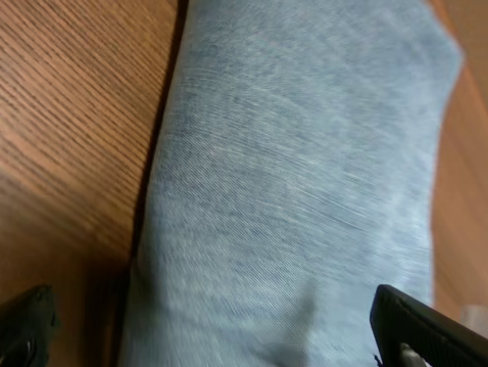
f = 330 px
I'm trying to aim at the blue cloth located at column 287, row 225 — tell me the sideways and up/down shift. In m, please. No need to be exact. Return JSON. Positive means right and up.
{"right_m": 0.03, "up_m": 0.00}

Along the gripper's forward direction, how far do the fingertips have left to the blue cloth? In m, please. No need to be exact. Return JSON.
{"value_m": 0.03}

